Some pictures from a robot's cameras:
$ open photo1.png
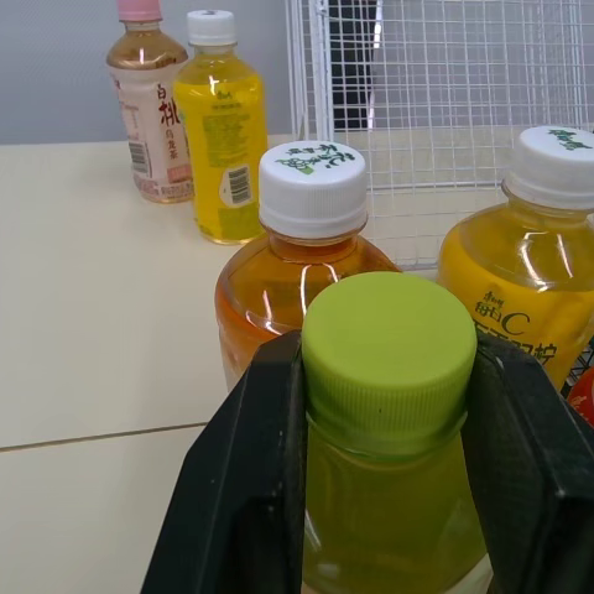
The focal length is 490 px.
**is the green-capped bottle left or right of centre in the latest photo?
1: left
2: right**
2: right

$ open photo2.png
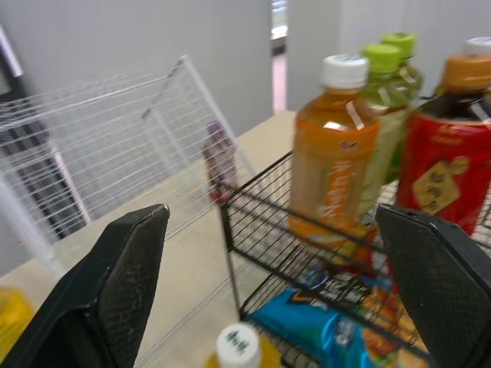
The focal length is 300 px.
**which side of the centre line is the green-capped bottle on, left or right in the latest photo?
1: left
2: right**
2: right

